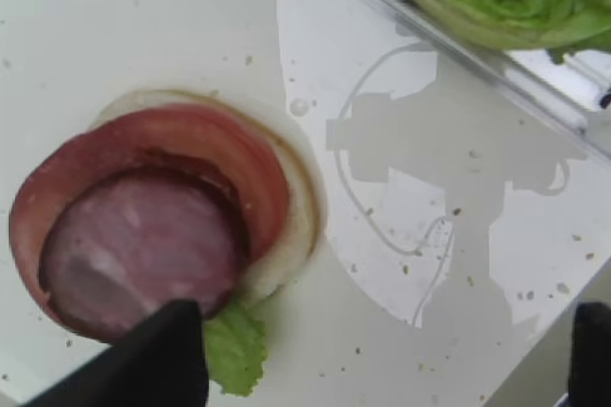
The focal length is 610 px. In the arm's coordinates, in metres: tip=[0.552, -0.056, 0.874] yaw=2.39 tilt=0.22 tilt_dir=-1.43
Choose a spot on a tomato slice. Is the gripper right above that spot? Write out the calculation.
Tomato slice: at (203, 142)
Going straight down, the gripper lands at: (433, 209)
Gap right in the image ≈ -0.068 m
Gap up in the image ≈ 0.026 m
Image right, in the arm's axes = (cos(yaw), sin(yaw)) = (cos(2.39), sin(2.39)) = (-0.731, 0.683)
Image up, in the arm's axes = (-sin(yaw), cos(yaw)) = (-0.683, -0.731)
Move = gap right × image right + gap up × image up = -0.068 × (-0.731, 0.683) + 0.026 × (-0.683, -0.731) = (0.032, -0.065) m
Goal = tip + move = (0.552, -0.056) + (0.032, -0.065) = (0.584, -0.121) m
Distance to move = √(0.032² + (-0.065)²) = 0.072 m
Lined up (within 0.02 m)? 0.072 ≥ 0.02, so no
